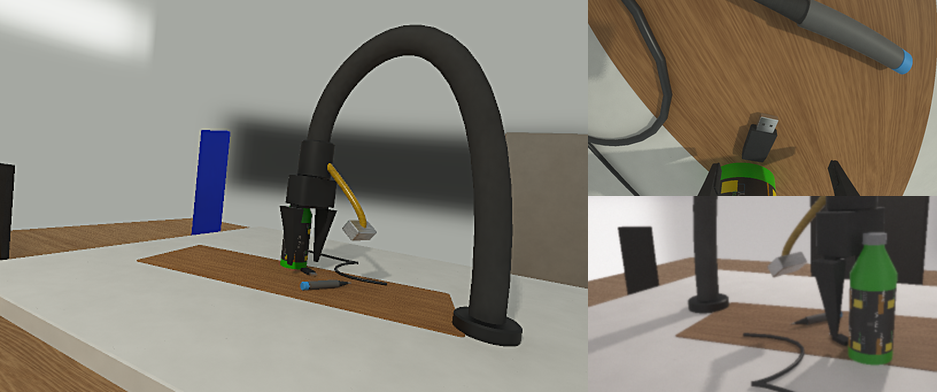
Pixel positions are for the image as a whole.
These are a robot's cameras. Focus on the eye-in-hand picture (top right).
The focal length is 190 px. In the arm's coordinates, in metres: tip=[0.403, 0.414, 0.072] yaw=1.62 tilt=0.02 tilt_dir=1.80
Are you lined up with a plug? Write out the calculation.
Plug: pixel (760, 138)
Where the gripper would land: (773, 145)
Error right in the picture ≈ -0.010 m
Error up in the picture ≈ 0.015 m
Picture right, in the arm's axes = (cos(yaw), sin(yaw)) = (cos(1.62), sin(1.62)) = (-0.049, 0.999)
Picture up, in the arm's axes = (-sin(yaw), cos(yaw)) = (-0.999, -0.049)
Move = error right × picture right + error up × picture up = -0.010 × (-0.049, 0.999) + 0.015 × (-0.999, -0.049) = (-0.014, -0.011) m
New position = tip + move = (0.403, 0.414) + (-0.014, -0.011) = (0.389, 0.403) m
Length of the move = √((-0.014)² + (-0.011)²) = 0.018 m
Lined up (within 0.02 m)? 0.018 < 0.02, so yes
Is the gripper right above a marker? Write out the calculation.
Marker: pixel (835, 28)
Where the gripper would land: (773, 145)
Error right in the picture ≈ 0.026 m
Error up in the picture ≈ 0.093 m
Picture right, in the arm's axes = (cos(yaw), sin(yaw)) = (cos(1.62), sin(1.62)) = (-0.049, 0.999)
Picture up, in the arm's axes = (-sin(yaw), cos(yaw)) = (-0.999, -0.049)
Move = error right × picture right + error up × picture up = 0.026 × (-0.049, 0.999) + 0.093 × (-0.999, -0.049) = (-0.094, 0.021) m
New position = tip + move = (0.403, 0.414) + (-0.094, 0.021) = (0.309, 0.435) m
Length of the move = √((-0.094)² + 0.021²) = 0.096 m
Lined up (within 0.02 m)? 0.096 ≥ 0.02, so no
